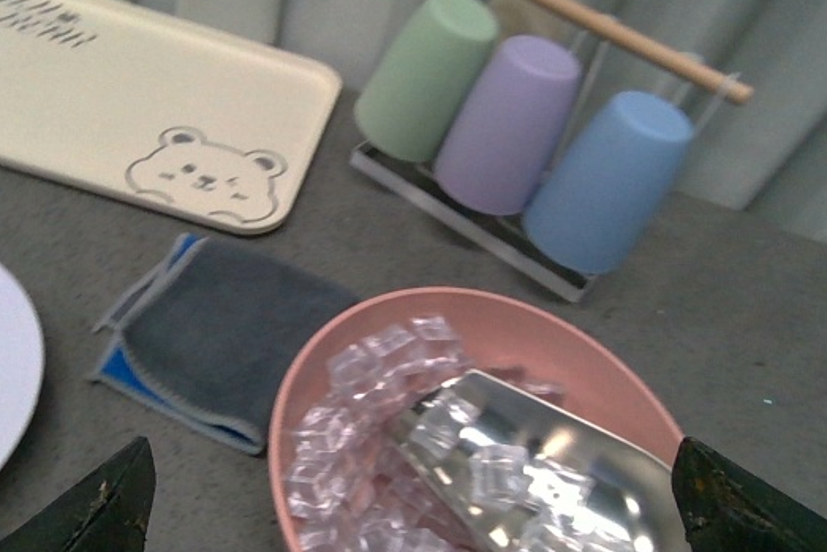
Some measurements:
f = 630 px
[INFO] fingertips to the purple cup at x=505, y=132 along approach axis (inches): 14
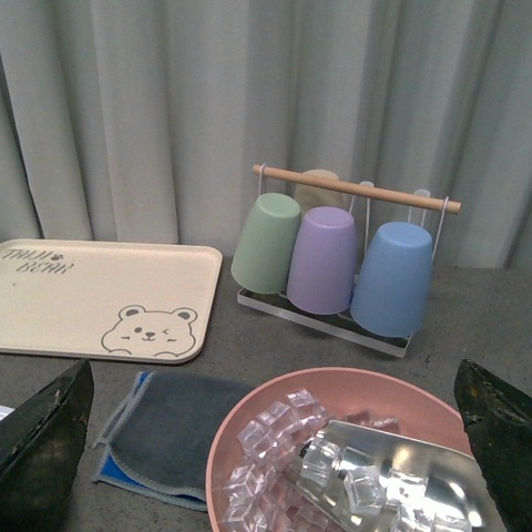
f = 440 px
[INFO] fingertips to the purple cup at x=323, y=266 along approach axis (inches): 13
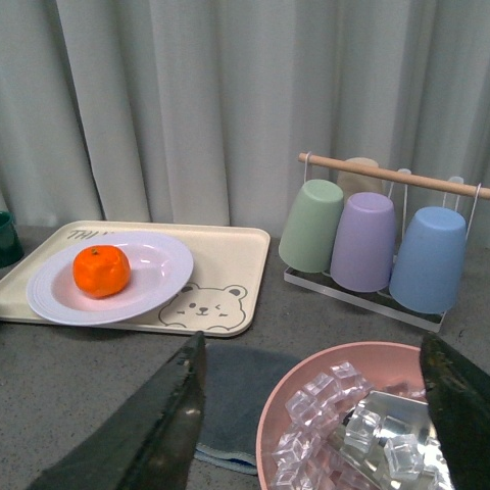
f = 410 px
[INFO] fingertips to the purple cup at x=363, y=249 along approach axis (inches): 13
